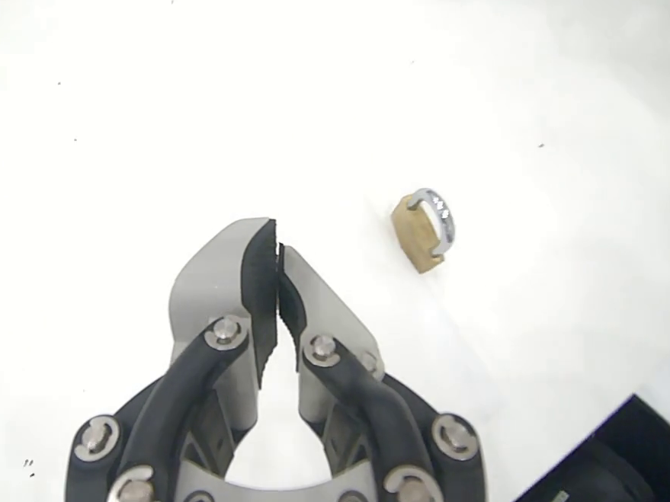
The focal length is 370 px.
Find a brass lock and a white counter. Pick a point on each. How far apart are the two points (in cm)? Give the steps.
Brass lock: pixel (417, 238), depth ~ 21.5 cm
White counter: pixel (209, 36), depth ~ 29.2 cm
Offset across the image ~ 21.8 cm
Depth offset = 29.2 - 21.5 = 7.7 cm
Straight-line distance = sqrt(offset across the image**2 + depth offset**2) = sqrt(21.8**2 + 7.7**2) = 23.1 cm
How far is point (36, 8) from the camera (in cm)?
31.0
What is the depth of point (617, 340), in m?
0.225
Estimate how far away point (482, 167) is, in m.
0.255
